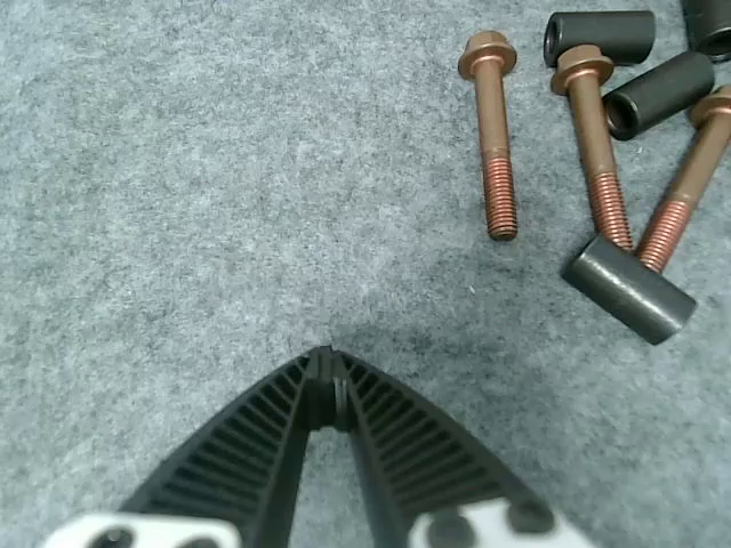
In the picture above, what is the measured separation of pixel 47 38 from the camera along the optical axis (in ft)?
0.683

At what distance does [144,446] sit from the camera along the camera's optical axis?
154mm

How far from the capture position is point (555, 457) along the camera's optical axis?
0.496 feet

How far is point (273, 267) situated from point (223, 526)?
0.107m

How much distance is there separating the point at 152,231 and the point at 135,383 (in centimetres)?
5.2

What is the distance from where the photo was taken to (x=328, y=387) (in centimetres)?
11.8

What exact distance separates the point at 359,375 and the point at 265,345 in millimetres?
51

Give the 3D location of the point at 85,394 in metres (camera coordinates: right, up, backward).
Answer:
(-0.086, -0.037, -0.160)

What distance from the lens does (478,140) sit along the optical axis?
0.187 m

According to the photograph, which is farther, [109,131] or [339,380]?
[109,131]

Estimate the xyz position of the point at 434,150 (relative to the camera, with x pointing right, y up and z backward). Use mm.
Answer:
(26, 45, -186)

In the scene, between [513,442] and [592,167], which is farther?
[592,167]

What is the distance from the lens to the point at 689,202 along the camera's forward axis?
0.166 metres

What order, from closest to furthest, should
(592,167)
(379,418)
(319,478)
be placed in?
(379,418) < (319,478) < (592,167)

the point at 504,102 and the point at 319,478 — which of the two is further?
the point at 504,102

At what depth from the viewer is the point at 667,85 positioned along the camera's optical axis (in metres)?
0.174

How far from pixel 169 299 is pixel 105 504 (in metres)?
0.062

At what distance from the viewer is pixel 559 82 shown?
185 mm

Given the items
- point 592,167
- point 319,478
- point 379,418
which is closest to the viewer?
point 379,418

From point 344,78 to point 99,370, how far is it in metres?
0.134

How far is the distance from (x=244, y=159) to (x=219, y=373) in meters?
0.077

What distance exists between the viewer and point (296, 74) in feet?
0.653

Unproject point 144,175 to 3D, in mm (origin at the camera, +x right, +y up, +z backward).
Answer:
(-79, 36, -185)
